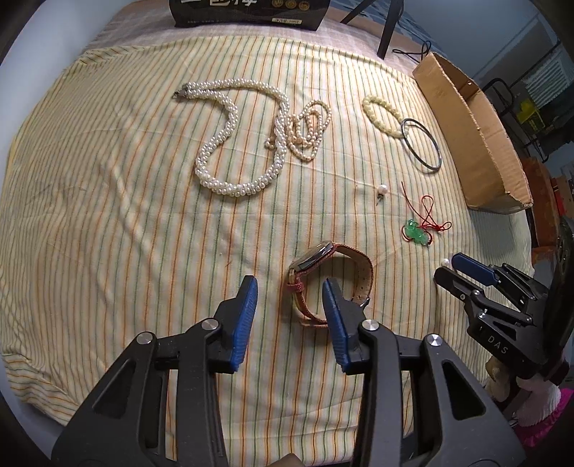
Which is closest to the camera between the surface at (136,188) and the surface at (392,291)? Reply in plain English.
The surface at (136,188), by the look of it.
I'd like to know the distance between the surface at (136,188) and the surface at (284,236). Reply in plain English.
About 11.9 cm apart.
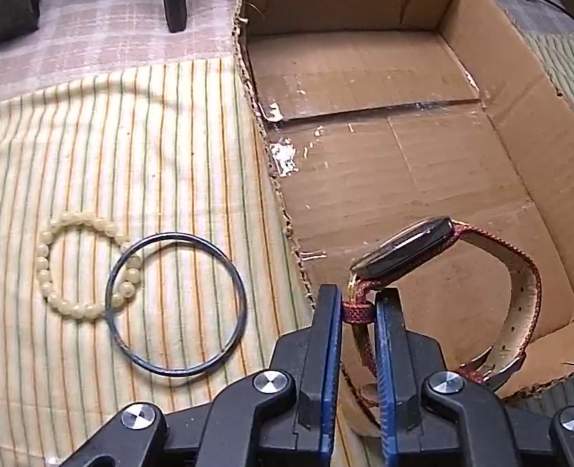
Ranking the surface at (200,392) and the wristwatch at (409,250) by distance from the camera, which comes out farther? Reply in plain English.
The surface at (200,392).
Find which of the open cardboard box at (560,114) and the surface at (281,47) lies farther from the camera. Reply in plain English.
The more distant is the surface at (281,47).
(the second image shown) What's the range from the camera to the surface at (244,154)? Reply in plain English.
Around 23.8 cm.
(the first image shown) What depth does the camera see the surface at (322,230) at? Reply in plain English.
Depth: 16.2 cm.
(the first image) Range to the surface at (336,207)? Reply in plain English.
I'd estimate 16.9 cm.
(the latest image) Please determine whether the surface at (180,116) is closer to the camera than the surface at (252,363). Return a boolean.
false
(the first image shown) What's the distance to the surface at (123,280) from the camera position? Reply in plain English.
Depth: 12.1 cm.
